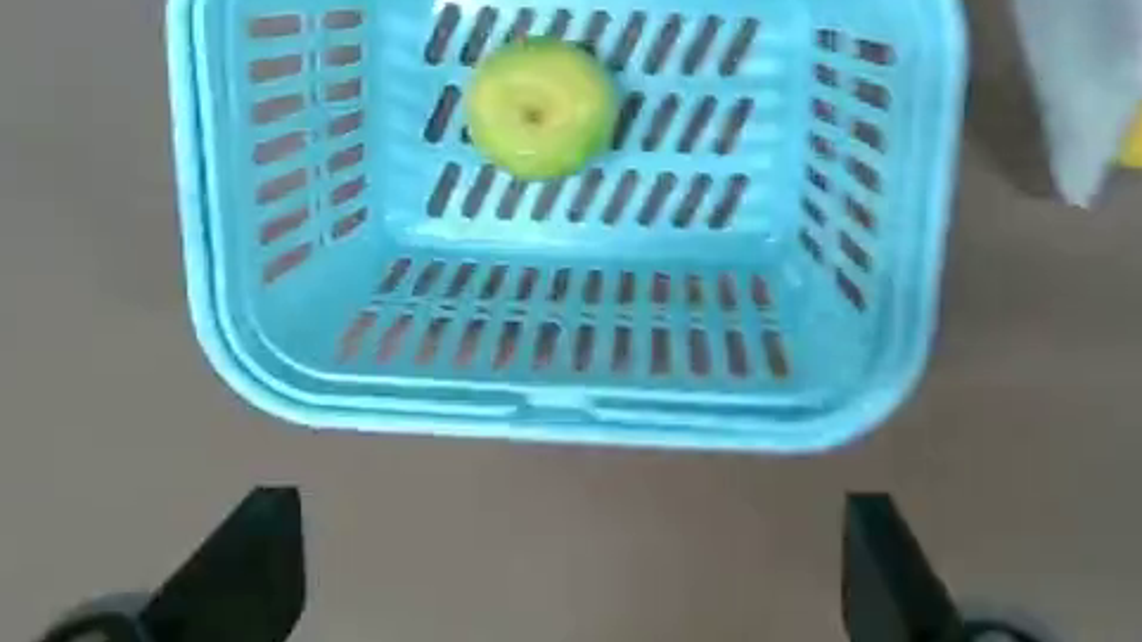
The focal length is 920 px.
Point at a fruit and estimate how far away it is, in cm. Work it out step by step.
Location: (541, 105)
Edges: (467, 119), (612, 98)
Size in the image = √((612 - 467)² + (119 - 98)²) = 147 px
Actual size ≈ 7.9 cm
Depth = focal length × actual size / size in the image = 920 × 7.9 / 147 = 49.4 cm
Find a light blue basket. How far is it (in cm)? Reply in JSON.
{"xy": [726, 287], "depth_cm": 54.0}
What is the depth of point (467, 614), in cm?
64.1
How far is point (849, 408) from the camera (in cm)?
40.5
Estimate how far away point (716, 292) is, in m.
0.530
